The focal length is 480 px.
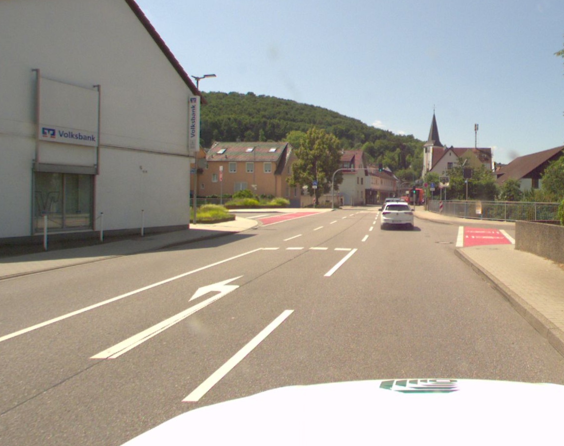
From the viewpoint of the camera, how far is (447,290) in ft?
25.5

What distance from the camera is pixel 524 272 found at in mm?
8510

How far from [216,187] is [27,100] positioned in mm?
56119

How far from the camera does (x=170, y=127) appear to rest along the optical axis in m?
22.8

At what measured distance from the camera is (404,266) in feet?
35.8

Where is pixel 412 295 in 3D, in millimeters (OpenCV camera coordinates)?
(2090, 1148, 7365)

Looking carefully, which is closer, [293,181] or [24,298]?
[24,298]

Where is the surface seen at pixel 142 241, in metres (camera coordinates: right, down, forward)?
(-4.58, 0.60, 19.06)

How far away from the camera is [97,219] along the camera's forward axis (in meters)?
19.8

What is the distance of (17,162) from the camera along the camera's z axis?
17.3 metres

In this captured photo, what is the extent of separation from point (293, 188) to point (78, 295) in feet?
213

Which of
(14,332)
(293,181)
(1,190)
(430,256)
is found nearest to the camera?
(14,332)

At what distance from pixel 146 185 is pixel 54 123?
4.40 meters

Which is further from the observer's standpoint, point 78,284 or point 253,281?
point 78,284

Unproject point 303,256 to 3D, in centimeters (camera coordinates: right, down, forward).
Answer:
(71, 87, 1308)

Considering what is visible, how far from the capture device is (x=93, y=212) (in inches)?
773

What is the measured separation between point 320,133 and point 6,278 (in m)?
57.6

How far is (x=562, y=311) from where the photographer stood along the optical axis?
5330 millimetres

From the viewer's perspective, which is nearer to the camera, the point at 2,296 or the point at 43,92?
the point at 2,296

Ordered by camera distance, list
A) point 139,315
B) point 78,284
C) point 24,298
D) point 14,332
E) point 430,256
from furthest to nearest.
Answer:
point 430,256 → point 78,284 → point 24,298 → point 139,315 → point 14,332

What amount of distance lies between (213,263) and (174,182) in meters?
11.3

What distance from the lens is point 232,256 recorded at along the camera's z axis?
1368 cm

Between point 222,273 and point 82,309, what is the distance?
322 centimetres
